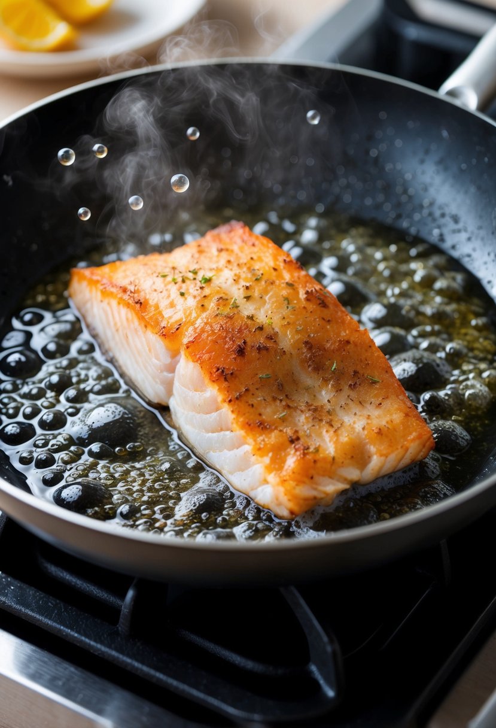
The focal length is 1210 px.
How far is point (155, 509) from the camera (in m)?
0.425
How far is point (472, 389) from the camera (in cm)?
46.9
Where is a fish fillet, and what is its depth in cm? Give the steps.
Location: (255, 367)
Opposite edges: (75, 269), (404, 467)
Apparent span = sqrt((404 - 75)^2 + (467 - 269)^2) = 384 px
Physical span: about 14.0 cm
Depth = focal length * physical span / apparent span = 1210 * 14.0 / 384 = 44.1 cm
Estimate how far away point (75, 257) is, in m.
0.530
